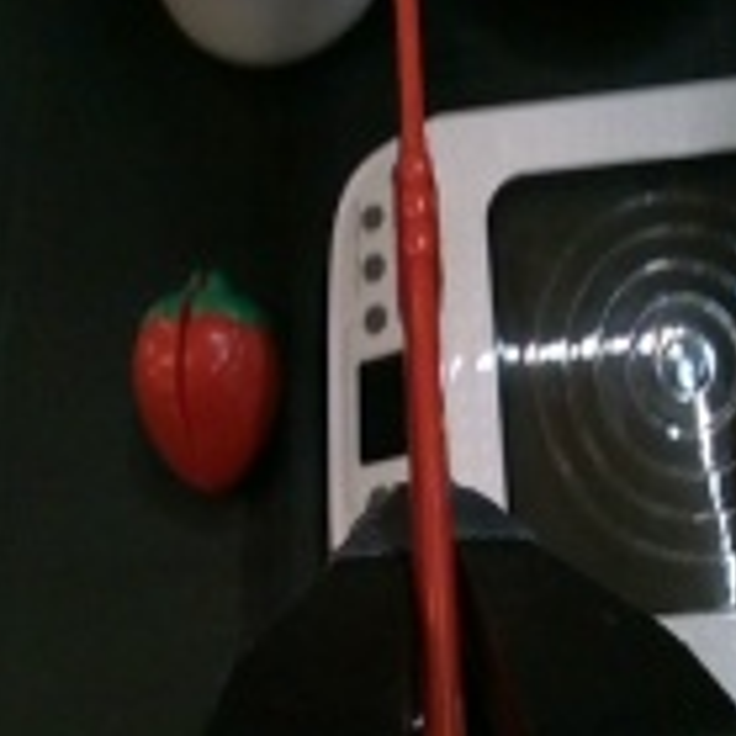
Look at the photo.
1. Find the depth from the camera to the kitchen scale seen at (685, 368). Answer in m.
0.274 m
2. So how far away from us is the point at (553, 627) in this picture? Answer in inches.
3.5 in
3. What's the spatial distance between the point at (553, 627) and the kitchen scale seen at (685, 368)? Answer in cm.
20.5 cm
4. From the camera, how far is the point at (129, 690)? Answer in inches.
10.8 in
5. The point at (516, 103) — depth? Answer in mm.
342 mm
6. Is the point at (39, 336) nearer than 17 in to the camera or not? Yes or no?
yes
